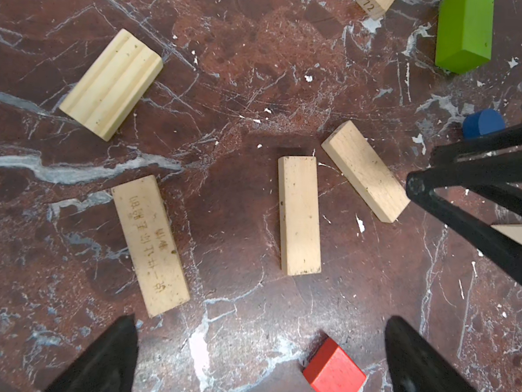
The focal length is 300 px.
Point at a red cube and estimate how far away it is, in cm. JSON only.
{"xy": [334, 374], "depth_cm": 19.8}
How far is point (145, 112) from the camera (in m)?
0.199
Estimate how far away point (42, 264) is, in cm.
17.6
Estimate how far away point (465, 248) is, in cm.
25.4
